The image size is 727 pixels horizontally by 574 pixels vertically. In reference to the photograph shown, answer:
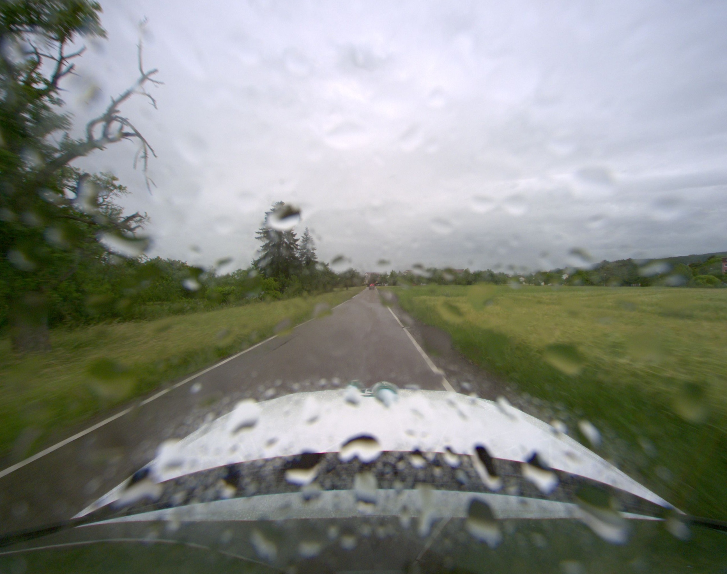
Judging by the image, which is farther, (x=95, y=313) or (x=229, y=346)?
(x=95, y=313)

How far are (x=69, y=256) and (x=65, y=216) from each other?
9.78ft

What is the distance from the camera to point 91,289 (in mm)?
12467

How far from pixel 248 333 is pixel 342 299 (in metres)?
24.1

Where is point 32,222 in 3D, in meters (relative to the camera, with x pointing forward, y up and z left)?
(6.53, 1.48, 8.07)

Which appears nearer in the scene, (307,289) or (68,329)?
(68,329)

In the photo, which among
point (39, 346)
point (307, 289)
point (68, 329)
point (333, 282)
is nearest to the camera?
point (39, 346)

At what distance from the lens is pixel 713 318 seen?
693 centimetres

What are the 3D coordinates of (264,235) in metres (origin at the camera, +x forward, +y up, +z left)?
(52.40, 9.42, 19.95)

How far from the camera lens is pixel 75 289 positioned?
672 centimetres

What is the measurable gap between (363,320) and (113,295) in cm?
1240

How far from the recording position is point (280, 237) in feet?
167

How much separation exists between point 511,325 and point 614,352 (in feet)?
7.44

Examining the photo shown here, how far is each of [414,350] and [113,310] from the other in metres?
16.9

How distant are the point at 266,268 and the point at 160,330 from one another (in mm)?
44321

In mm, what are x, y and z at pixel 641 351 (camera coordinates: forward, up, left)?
(3160, -756, -3170)

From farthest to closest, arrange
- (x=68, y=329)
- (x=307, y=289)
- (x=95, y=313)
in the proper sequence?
(x=307, y=289)
(x=95, y=313)
(x=68, y=329)

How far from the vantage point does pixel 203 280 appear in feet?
174

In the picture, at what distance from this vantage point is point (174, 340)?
7365mm

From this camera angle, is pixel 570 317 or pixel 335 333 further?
pixel 335 333

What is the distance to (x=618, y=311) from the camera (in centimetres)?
851

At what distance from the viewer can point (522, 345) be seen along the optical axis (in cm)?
467

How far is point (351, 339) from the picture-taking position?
26.3 feet
